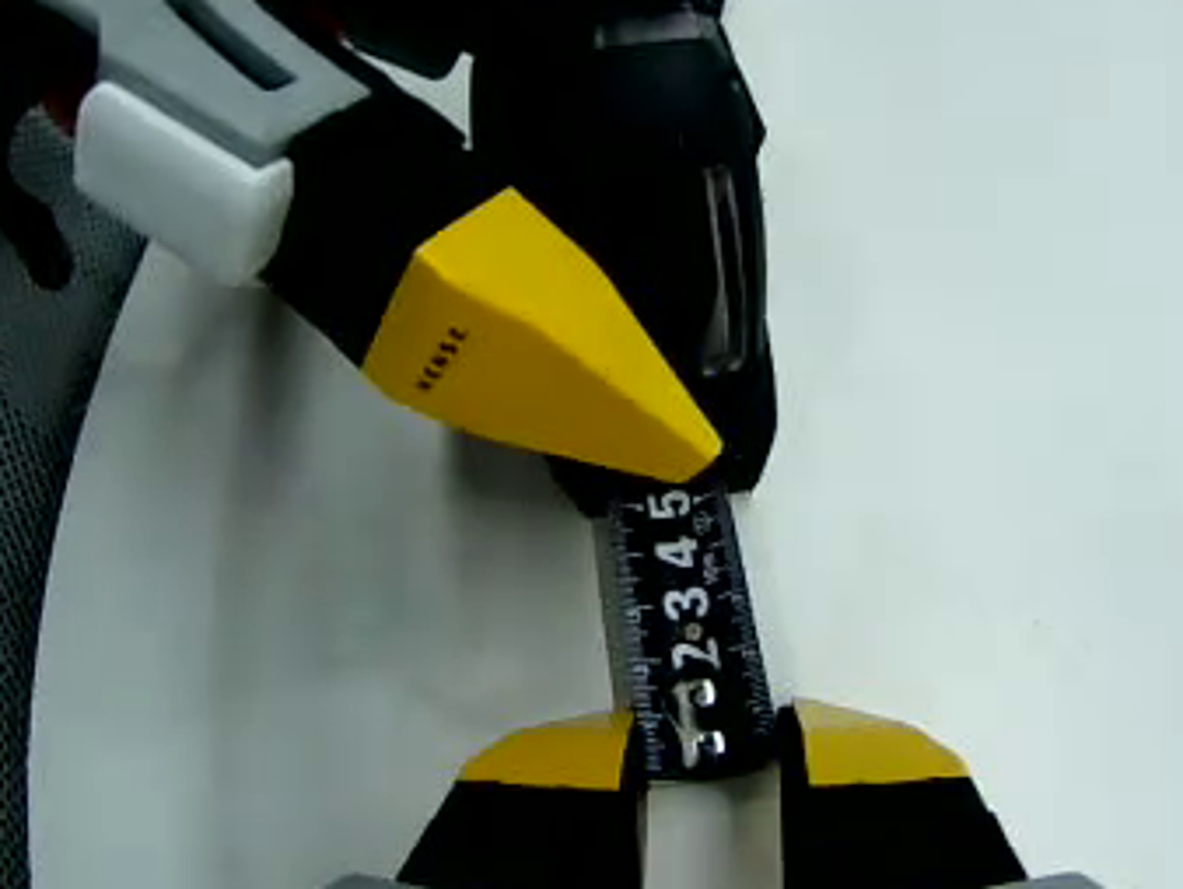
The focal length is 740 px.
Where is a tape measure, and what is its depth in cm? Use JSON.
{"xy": [673, 572], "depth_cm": 12.4}
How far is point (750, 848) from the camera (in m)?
0.110
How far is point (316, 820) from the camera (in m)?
0.111
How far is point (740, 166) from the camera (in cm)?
10.4
